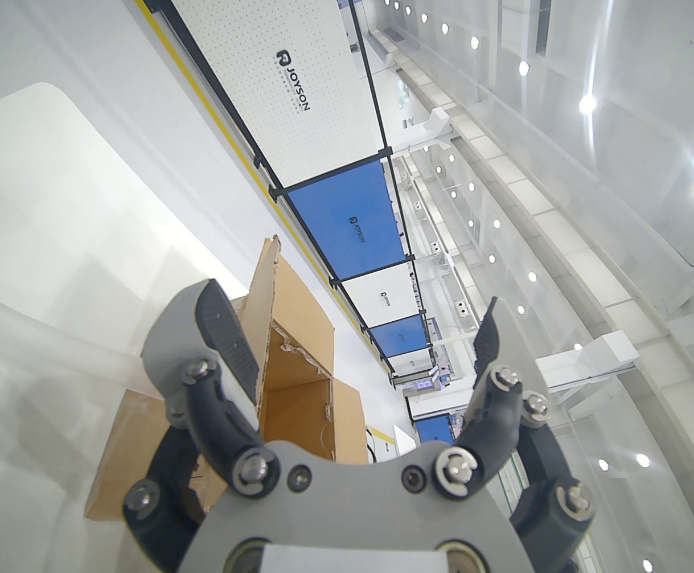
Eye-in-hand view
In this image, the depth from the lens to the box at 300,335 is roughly 0.48m.
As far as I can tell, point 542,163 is 7.42m from the camera.
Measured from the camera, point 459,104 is 9.67m away.
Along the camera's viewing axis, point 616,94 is 5.03m out.
